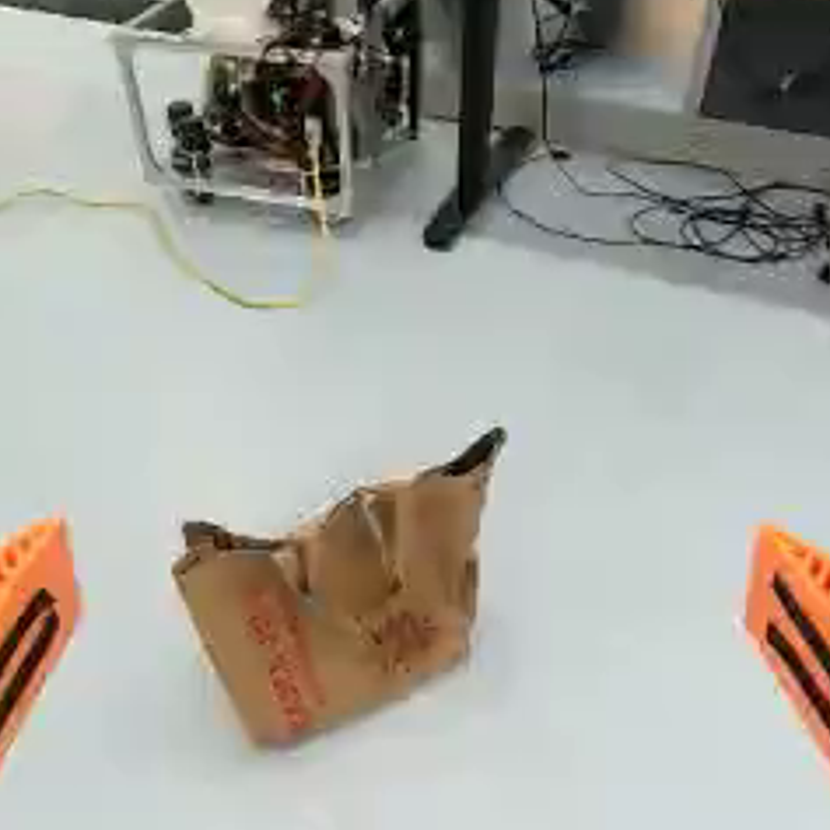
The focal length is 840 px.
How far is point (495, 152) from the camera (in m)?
2.023
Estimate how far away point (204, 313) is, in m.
1.593
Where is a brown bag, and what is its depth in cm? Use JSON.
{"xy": [323, 625], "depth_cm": 90.5}
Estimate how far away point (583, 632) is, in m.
1.089
